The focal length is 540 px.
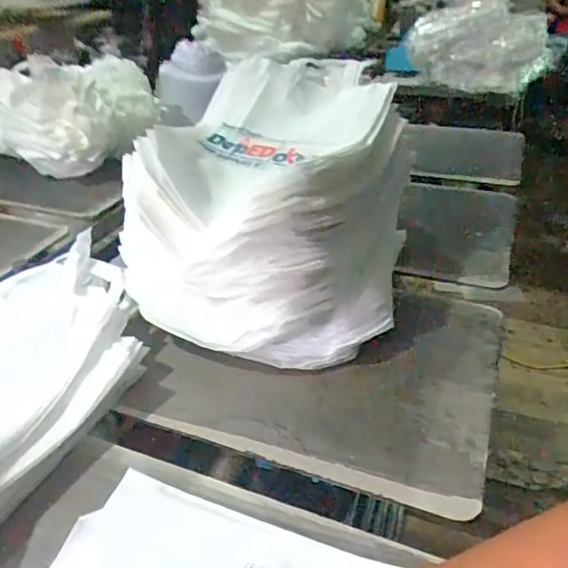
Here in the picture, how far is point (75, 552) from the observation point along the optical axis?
0.530 meters

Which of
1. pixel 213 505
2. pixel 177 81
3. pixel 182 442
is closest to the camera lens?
pixel 213 505

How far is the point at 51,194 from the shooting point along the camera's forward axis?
154.8 centimetres

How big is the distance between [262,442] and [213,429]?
2.64 inches

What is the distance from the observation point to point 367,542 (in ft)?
1.772

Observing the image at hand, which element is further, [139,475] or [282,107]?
[282,107]

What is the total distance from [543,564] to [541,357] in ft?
6.441

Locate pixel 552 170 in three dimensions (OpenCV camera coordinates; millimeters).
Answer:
(1255, -528, 2502)

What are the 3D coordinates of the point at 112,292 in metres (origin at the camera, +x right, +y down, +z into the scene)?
(-0.250, 0.012, 0.783)

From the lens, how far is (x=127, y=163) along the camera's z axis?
787 millimetres

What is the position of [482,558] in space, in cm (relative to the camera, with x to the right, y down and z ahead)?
(14.0, 19.4, 37.9)

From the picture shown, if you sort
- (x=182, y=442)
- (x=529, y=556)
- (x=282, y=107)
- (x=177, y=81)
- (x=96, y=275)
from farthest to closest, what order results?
(x=177, y=81), (x=282, y=107), (x=96, y=275), (x=182, y=442), (x=529, y=556)

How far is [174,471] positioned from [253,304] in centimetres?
23.2

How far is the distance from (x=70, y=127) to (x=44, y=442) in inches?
36.01

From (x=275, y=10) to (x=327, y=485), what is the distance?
224.8cm

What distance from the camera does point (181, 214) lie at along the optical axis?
2.337 feet

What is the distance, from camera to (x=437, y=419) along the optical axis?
68.3cm

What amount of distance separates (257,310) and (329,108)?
0.531m

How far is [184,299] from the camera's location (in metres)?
0.739

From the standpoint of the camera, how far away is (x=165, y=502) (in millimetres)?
573

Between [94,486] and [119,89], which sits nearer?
[94,486]

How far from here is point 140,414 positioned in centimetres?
69.7

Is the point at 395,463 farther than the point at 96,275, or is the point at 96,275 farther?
the point at 96,275
